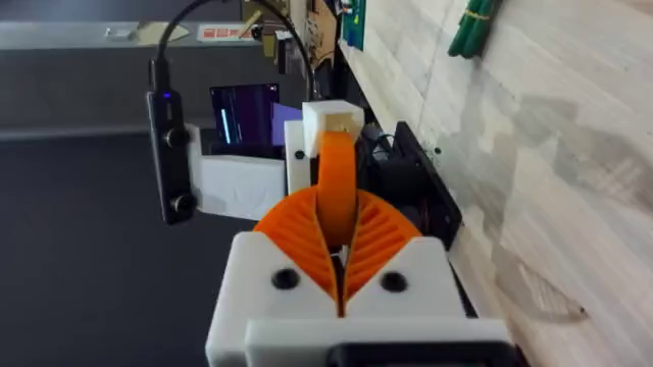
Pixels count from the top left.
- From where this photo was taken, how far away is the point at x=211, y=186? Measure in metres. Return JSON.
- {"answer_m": 0.34}
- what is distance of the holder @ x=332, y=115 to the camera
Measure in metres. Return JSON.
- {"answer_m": 0.26}
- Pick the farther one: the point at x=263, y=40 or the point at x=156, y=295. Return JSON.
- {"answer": "point at x=263, y=40"}
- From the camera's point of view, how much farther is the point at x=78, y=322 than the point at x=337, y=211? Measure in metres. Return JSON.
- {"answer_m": 2.11}
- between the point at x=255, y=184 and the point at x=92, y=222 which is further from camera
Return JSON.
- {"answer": "point at x=92, y=222"}
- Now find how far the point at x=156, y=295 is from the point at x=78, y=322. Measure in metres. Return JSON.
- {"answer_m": 0.45}
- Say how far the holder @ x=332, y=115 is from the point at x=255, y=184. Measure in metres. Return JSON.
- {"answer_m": 0.11}
